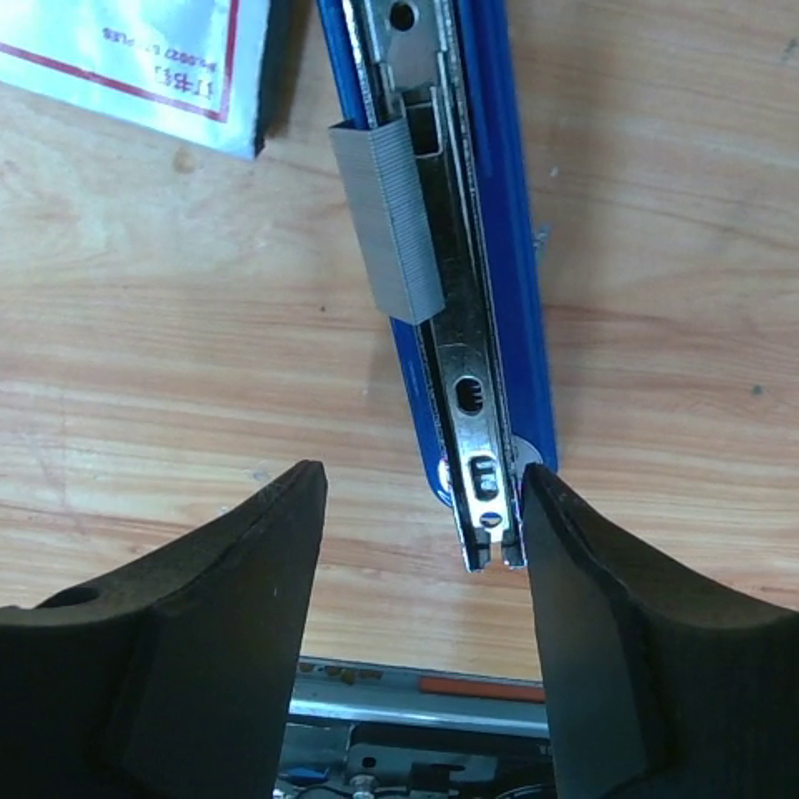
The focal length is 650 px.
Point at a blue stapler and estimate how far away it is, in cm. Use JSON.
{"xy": [426, 145], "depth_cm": 10.6}
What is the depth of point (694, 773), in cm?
5.7
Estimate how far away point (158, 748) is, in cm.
6.7
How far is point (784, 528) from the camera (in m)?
0.20
